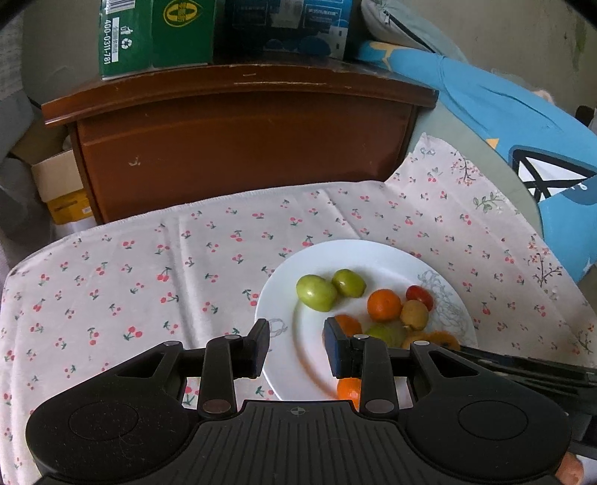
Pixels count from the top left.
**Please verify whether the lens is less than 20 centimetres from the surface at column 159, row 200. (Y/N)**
N.

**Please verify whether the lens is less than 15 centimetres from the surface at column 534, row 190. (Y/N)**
N.

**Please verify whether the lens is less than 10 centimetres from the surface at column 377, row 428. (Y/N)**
Y.

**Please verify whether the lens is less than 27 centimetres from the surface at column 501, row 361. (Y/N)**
Y.

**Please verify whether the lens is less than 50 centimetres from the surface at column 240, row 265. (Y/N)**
Y.

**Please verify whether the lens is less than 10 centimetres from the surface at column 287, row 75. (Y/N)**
N.

